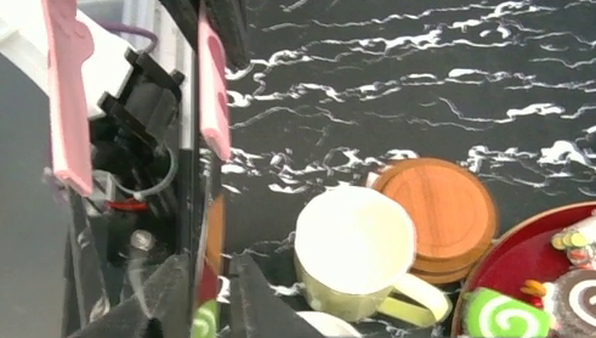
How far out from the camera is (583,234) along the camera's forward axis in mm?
456

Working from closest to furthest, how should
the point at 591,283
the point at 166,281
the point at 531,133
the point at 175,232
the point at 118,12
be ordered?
the point at 166,281 → the point at 591,283 → the point at 175,232 → the point at 531,133 → the point at 118,12

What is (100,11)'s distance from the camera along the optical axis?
25.93 inches

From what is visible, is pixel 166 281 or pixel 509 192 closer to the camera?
pixel 166 281

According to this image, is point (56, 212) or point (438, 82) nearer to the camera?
point (56, 212)

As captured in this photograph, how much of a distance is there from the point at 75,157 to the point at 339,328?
0.797 feet

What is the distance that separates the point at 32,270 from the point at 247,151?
0.244 metres

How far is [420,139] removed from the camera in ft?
1.816

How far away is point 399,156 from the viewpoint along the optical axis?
543mm

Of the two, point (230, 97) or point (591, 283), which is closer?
point (591, 283)

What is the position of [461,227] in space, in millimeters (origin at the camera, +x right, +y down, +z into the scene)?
(135, 50, 458)

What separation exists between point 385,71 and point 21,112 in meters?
0.414

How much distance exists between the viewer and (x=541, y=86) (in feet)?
1.925

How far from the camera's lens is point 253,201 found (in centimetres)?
51.7

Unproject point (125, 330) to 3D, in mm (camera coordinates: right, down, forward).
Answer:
(-29, 27, 85)

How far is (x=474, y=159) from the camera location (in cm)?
54.1

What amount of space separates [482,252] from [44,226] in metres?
0.410

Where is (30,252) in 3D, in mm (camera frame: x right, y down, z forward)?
(-264, 82, 488)

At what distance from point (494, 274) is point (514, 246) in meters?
0.033

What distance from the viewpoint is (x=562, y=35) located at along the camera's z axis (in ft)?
2.042

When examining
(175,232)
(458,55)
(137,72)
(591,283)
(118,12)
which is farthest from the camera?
(118,12)

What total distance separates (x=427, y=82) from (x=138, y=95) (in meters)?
0.322

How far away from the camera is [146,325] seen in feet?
0.287
